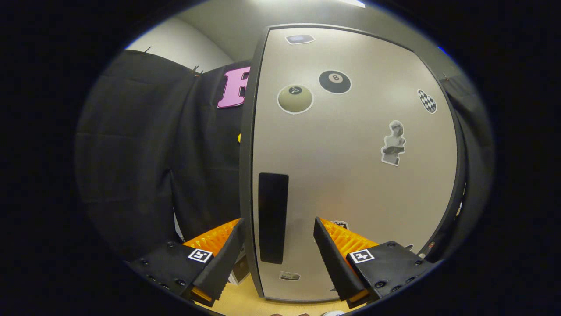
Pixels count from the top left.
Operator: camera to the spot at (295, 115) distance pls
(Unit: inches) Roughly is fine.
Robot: 7 in.
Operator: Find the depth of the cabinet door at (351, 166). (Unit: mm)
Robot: 155 mm.
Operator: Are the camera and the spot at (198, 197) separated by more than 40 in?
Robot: No.
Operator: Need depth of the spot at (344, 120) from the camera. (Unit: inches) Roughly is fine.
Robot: 6 in.
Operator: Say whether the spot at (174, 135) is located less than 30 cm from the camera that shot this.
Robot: No.
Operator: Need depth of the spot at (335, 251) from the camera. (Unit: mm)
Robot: 78 mm.
